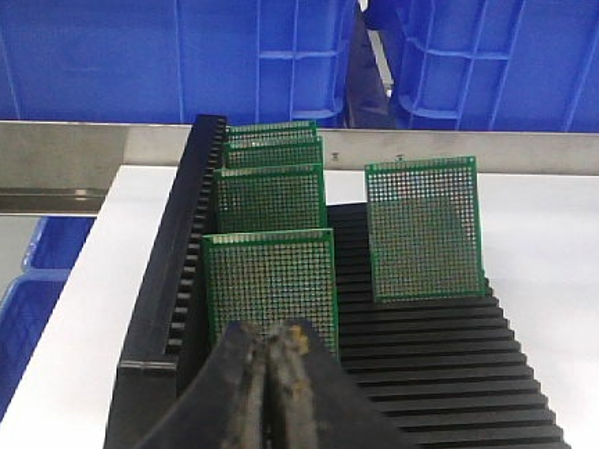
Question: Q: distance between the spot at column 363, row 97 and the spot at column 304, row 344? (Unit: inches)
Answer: 21.3

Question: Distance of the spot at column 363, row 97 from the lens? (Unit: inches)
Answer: 24.9

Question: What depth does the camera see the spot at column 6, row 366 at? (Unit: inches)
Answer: 36.8

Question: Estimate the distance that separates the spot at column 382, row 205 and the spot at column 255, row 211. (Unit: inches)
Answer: 2.7

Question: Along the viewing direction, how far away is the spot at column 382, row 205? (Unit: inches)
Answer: 14.7

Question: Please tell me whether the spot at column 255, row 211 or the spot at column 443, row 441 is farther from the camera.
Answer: spot at column 255, row 211

